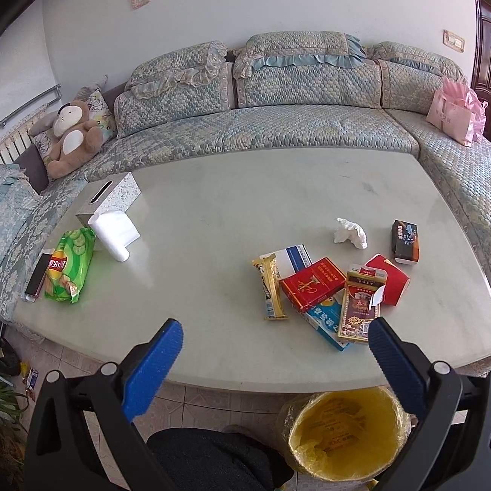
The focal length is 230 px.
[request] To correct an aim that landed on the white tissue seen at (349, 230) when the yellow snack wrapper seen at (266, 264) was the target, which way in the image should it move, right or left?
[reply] left
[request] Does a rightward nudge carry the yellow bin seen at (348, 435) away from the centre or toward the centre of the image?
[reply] away from the centre
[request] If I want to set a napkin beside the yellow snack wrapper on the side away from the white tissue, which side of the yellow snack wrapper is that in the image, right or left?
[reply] left
